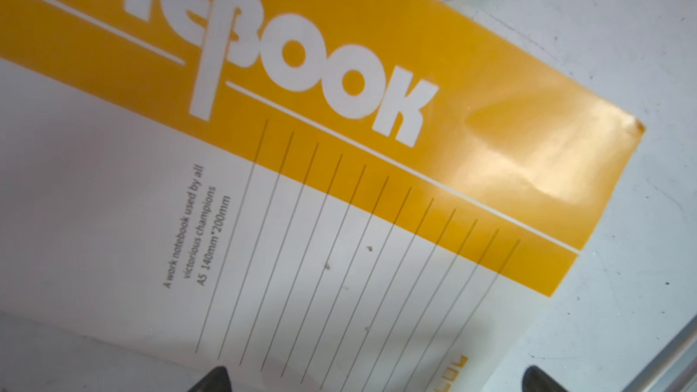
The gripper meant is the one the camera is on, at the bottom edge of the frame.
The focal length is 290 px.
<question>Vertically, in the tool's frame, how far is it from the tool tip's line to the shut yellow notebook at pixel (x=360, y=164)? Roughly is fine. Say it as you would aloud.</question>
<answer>up by six centimetres</answer>
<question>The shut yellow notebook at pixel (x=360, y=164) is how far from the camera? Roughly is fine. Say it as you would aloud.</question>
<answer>ten centimetres</answer>
